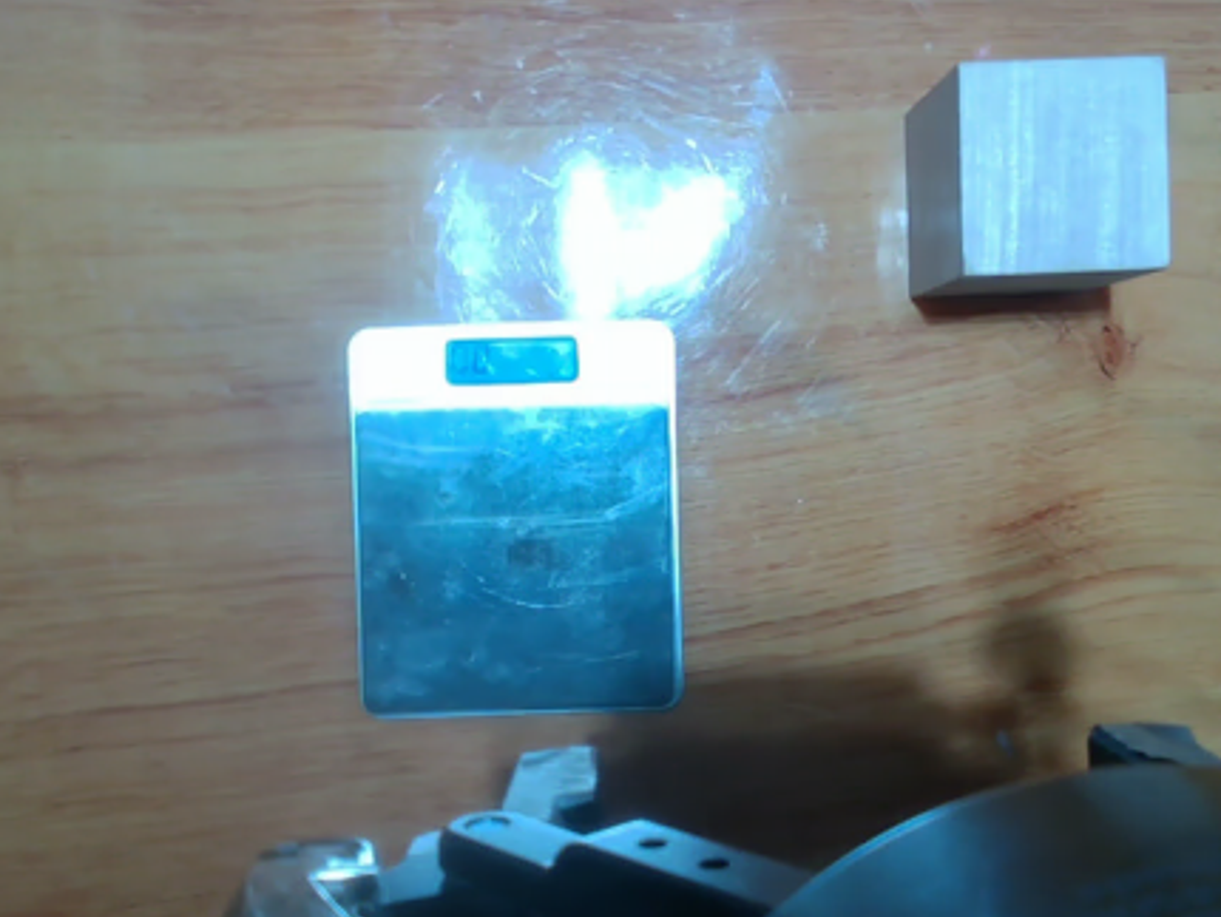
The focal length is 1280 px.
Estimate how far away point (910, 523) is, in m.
0.42
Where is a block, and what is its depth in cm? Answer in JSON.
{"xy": [1037, 177], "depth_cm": 36.5}
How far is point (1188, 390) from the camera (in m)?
0.42
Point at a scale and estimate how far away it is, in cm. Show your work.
Pixel: (518, 518)
Endpoints: (510, 326), (522, 714)
Size in pixels = sqrt((522 - 510)^2 + (714 - 326)^2) = 388 px
Real size: about 12.6 cm
Depth = focal length * real size / size in pixels = 1280 * 12.6 / 388 = 41.6 cm
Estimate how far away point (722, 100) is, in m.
0.42
